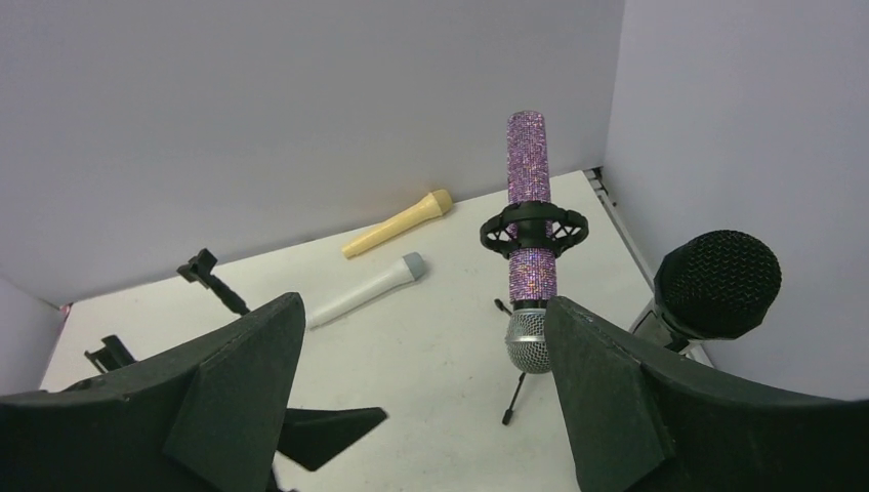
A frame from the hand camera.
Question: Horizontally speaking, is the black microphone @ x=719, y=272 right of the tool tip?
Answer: Yes

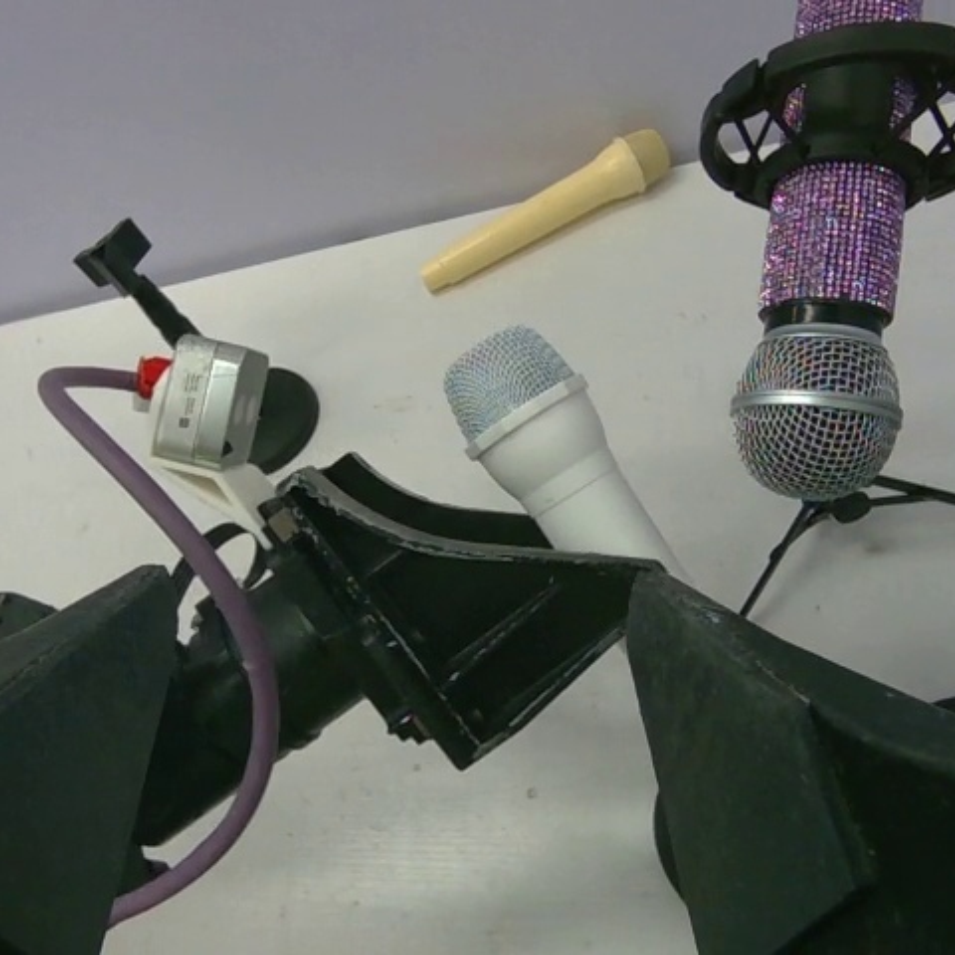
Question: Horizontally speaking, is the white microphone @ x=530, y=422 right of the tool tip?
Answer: Yes

